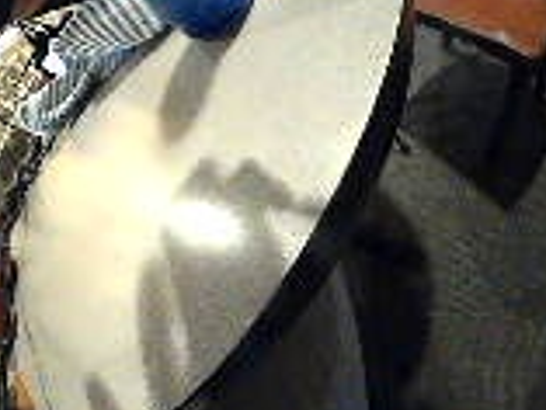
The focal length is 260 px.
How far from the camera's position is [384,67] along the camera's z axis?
0.074m

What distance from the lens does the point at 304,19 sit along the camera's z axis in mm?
107

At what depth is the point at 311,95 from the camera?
0.086m

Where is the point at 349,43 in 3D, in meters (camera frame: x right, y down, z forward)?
(0.029, -0.062, 0.086)

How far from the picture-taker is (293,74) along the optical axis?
9.5 centimetres

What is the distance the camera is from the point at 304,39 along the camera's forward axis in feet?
0.329

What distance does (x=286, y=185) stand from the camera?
78 millimetres

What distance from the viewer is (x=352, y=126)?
0.241 ft

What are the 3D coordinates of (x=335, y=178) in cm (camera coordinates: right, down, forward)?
(1.7, -0.7, 7.0)

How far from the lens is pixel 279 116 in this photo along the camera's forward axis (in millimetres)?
90

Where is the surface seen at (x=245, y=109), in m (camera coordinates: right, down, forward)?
(-0.011, -0.038, 0.101)

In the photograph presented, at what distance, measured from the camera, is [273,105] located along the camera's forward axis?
0.093m
